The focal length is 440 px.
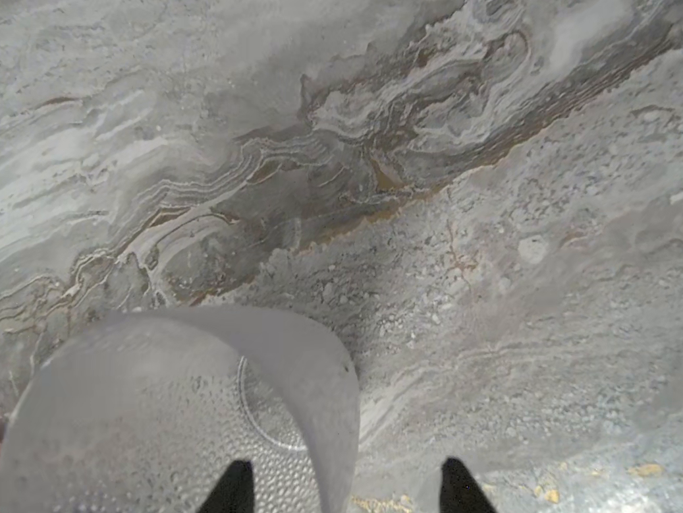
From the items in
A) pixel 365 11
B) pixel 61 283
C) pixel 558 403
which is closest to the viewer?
pixel 558 403

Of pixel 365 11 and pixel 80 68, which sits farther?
pixel 80 68

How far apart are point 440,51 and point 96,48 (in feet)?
0.544

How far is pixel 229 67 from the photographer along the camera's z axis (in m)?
0.200

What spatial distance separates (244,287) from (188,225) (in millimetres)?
37

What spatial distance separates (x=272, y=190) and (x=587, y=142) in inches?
5.04

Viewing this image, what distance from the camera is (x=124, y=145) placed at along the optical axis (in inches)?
8.27

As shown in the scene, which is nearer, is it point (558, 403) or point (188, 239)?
point (558, 403)

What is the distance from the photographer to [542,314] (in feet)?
0.551

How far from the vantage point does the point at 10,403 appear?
21.9 centimetres

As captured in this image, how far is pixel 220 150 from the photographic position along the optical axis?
19.9 cm

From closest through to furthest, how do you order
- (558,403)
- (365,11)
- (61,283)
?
(558,403) < (365,11) < (61,283)

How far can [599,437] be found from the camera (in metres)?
0.162

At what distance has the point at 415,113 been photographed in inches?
7.12

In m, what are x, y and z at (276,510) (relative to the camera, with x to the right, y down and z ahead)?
(-0.020, 0.073, 0.142)

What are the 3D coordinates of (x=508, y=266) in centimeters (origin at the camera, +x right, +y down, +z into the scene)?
(6.5, 0.3, 17.1)

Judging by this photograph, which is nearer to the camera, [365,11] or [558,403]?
[558,403]

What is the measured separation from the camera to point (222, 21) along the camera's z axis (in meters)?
0.201

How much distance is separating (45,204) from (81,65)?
0.066 m

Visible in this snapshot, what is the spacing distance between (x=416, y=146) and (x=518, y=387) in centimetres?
9.6

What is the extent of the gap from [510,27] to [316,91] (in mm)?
83

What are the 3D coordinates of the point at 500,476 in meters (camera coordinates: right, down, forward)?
(0.060, 0.077, 0.169)

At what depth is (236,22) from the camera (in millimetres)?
200
